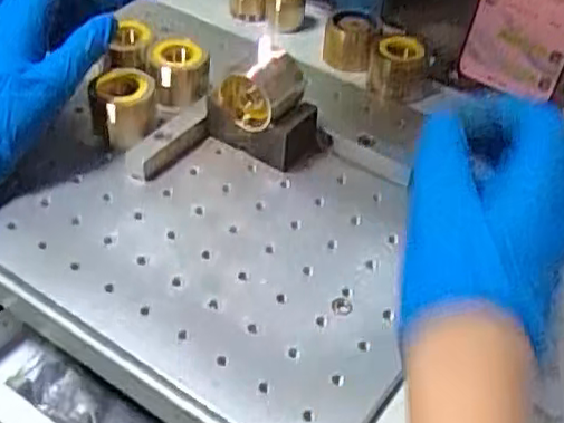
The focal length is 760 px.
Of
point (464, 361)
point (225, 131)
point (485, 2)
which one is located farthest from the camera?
point (485, 2)

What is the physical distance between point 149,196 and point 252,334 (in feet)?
0.38

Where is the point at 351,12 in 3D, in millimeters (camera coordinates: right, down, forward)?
(52, -149, 581)

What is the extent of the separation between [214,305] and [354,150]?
0.14 m

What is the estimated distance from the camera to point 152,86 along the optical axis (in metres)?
0.47

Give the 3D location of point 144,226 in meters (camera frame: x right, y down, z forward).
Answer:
(-0.077, 0.008, 0.426)

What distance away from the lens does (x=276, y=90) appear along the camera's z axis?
0.46 metres

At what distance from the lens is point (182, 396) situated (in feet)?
1.16

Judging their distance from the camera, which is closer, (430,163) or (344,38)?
(430,163)

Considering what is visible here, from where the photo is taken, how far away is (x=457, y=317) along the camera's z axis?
0.26 meters

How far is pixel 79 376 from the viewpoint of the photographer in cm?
42.0

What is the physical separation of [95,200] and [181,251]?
67mm

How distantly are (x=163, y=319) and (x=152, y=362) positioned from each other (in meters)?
0.03

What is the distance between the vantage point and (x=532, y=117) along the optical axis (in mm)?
323

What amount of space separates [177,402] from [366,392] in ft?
0.30

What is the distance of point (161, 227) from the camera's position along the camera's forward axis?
1.394ft

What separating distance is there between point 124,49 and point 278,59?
121 mm

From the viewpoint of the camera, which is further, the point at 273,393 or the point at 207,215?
the point at 207,215

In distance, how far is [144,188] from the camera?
451mm

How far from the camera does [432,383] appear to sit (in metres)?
0.25

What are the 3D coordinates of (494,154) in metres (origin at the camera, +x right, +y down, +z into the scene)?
(0.089, -0.024, 0.325)

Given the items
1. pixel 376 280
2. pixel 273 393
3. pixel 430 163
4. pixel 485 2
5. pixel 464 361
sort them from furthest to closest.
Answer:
pixel 485 2, pixel 376 280, pixel 273 393, pixel 430 163, pixel 464 361

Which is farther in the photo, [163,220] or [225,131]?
[225,131]
